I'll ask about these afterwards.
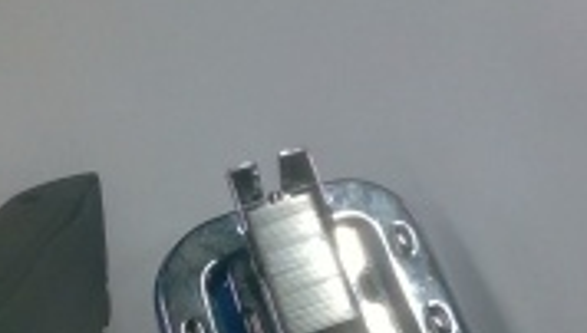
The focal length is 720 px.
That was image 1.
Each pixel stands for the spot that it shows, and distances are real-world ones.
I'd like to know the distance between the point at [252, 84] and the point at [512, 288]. About 7.9 centimetres, straight-line.
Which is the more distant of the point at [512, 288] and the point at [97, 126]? The point at [97, 126] lies farther out.
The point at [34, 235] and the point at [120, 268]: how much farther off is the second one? I'd say 7.8 centimetres.
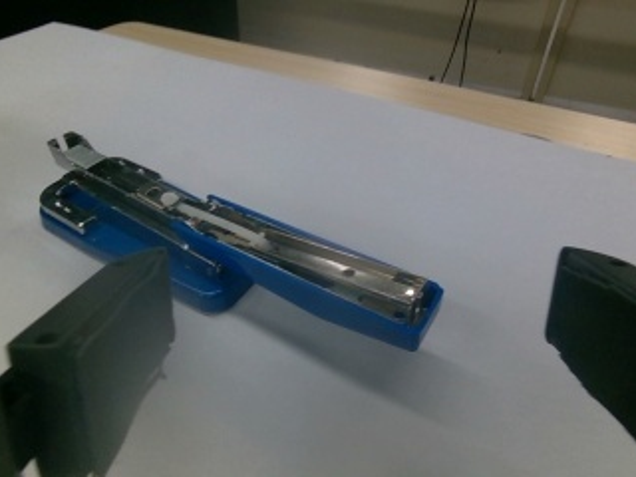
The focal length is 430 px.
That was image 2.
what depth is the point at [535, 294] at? Roughly 19.0 centimetres.
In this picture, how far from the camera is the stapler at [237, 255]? Approximately 17.1 centimetres.
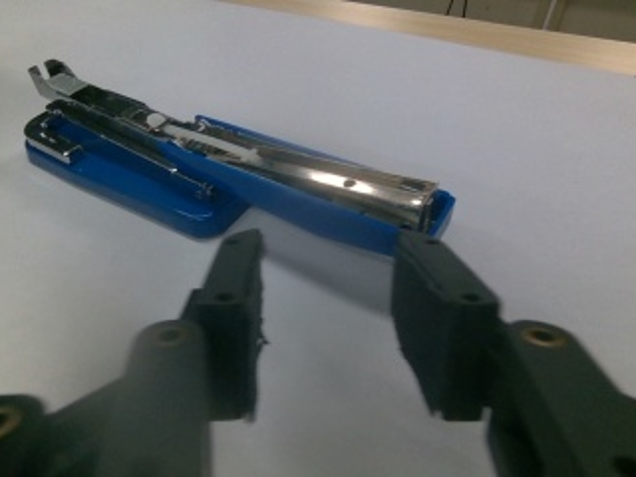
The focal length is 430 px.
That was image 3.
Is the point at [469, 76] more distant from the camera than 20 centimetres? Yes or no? Yes.
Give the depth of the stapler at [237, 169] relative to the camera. Its depth is about 15.5 centimetres.
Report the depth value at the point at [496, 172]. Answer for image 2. Depth: 25.9 centimetres.
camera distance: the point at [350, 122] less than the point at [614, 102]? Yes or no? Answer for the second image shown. Yes.
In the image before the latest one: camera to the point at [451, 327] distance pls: Approximately 18.0 centimetres.
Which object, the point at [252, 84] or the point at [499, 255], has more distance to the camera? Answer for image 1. It would be the point at [252, 84].
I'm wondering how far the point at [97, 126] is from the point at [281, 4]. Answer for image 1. Estimated: 5.8 centimetres.
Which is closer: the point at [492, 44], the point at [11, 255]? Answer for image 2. I'd say the point at [11, 255].
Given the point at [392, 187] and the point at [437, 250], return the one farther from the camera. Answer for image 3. The farther one is the point at [392, 187].
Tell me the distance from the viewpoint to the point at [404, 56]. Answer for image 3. Estimated at 28.1 centimetres.
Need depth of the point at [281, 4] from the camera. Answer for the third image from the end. Roughly 19.2 centimetres.
